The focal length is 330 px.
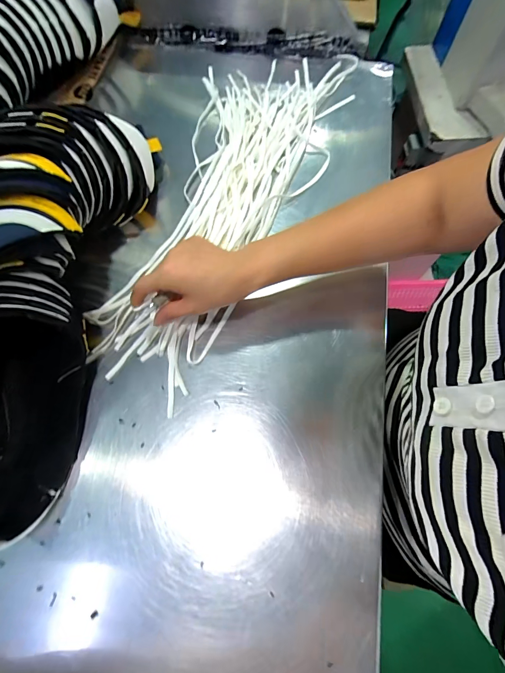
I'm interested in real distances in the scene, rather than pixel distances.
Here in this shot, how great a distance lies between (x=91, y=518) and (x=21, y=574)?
77 millimetres

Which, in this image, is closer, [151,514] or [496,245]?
[496,245]

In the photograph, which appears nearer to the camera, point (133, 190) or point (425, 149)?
point (133, 190)

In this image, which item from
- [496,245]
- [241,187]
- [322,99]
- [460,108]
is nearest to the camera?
[496,245]

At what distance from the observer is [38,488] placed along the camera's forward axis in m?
0.340

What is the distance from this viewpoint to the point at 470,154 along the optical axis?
296mm

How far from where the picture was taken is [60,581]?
1.060 feet

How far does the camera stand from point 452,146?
2.228 ft

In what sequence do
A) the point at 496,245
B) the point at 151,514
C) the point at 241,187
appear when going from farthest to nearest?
the point at 241,187 → the point at 151,514 → the point at 496,245

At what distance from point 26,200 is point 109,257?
0.171 meters

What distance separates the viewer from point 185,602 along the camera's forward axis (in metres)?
0.314

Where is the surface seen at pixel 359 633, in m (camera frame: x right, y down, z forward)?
(0.097, 0.270, 0.305)

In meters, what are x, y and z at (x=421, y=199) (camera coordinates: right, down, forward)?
(0.156, -0.127, 0.310)

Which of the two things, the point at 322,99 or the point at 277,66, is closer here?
the point at 322,99

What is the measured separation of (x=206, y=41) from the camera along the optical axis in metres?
0.586

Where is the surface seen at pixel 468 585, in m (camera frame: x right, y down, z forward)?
(0.119, 0.137, 0.185)

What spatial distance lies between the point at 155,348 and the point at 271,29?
0.581 m

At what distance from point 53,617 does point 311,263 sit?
41.8cm

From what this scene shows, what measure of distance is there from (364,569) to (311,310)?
28.0 cm

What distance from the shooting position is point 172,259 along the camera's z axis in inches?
13.32

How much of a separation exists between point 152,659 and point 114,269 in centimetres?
44.6

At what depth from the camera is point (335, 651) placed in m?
0.301

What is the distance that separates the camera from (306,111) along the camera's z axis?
0.517m
